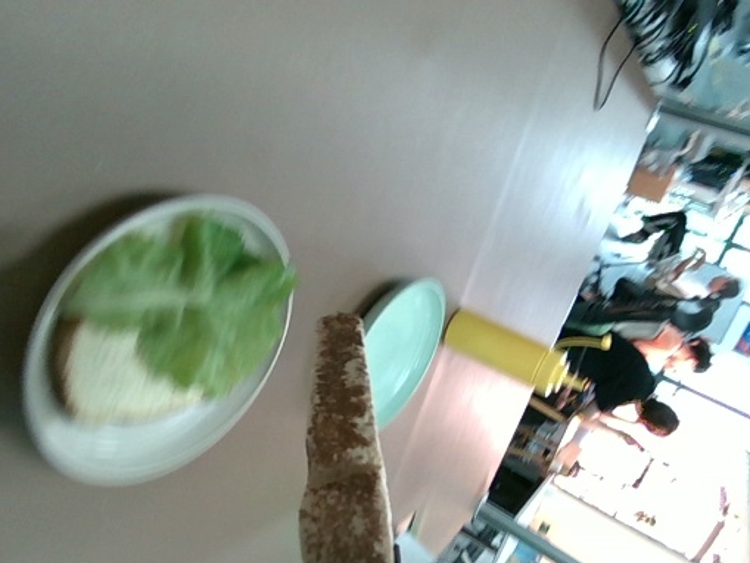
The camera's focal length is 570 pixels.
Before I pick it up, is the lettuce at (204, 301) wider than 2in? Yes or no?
yes
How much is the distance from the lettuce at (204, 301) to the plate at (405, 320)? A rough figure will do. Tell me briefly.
Roughly 14in.
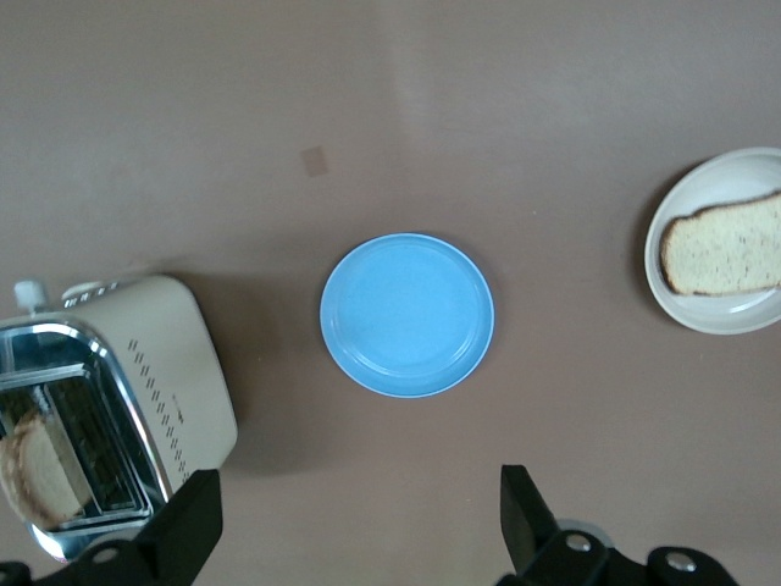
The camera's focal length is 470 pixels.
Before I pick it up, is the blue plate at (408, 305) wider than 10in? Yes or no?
no
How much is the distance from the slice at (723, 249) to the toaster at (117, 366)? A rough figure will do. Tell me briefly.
Roughly 24in.
